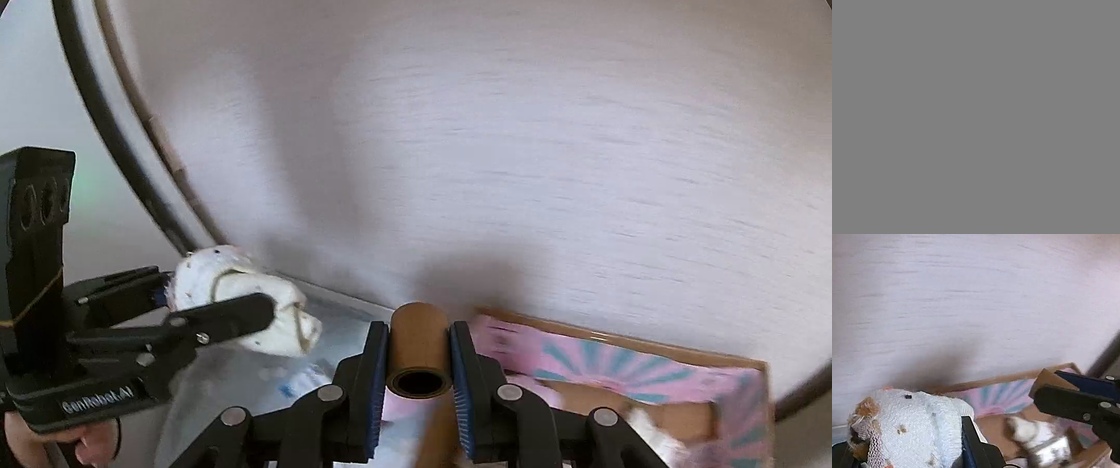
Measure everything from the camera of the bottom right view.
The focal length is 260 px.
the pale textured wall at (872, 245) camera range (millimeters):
160
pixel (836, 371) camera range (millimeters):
220
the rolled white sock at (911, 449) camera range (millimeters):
91
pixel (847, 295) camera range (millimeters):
175
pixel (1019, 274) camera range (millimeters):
260
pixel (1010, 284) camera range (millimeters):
264
